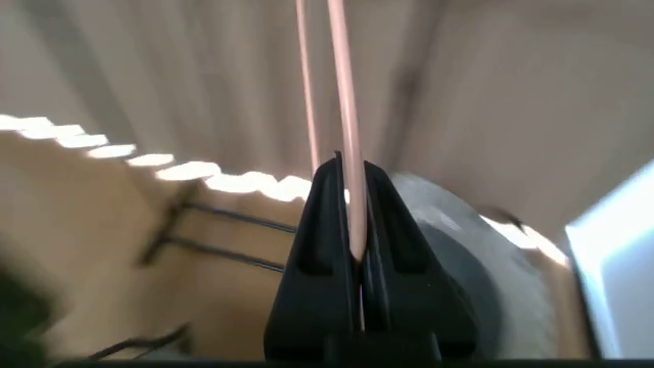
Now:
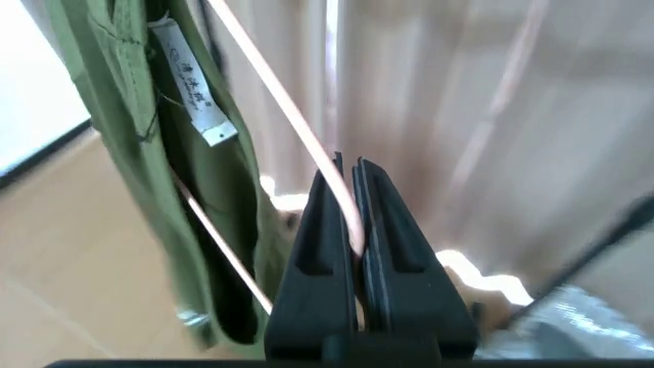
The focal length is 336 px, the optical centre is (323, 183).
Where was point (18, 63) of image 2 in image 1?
out of view
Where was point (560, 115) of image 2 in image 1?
[386, 29]
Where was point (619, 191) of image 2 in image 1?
[452, 94]
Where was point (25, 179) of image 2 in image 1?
out of view
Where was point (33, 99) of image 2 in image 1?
out of view
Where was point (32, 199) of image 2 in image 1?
out of view
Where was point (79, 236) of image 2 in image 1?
out of view
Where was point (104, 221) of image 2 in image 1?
out of view
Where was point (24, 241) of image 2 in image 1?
out of view
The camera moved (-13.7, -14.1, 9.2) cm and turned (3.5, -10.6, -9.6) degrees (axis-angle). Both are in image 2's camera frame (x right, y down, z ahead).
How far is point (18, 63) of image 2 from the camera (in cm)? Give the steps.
In image 1: out of view, so can't triangulate
Depth by eye ≈ 123.3 cm
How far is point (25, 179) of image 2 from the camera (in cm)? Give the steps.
In image 1: out of view, so can't triangulate
Depth by eye ≈ 144.9 cm
